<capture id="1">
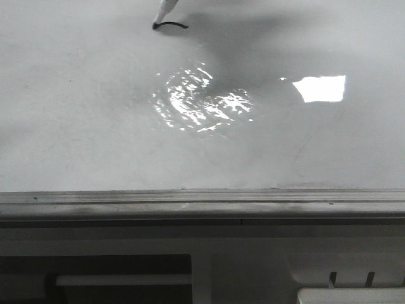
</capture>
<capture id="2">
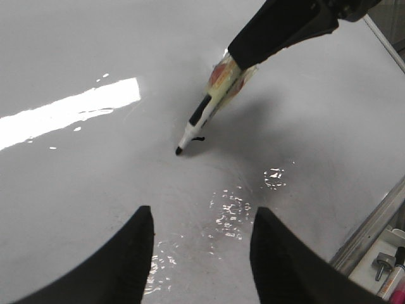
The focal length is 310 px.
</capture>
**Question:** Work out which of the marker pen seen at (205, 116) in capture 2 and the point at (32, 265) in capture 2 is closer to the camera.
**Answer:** the point at (32, 265) in capture 2

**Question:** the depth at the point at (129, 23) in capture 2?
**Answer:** 12.0 inches

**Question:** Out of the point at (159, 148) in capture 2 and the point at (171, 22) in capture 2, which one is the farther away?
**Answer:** the point at (171, 22) in capture 2

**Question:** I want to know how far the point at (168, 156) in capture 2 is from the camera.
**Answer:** 10.3 inches

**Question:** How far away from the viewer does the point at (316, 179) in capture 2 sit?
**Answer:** 13.3 inches

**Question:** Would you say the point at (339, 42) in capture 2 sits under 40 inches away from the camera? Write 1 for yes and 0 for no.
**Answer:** 1

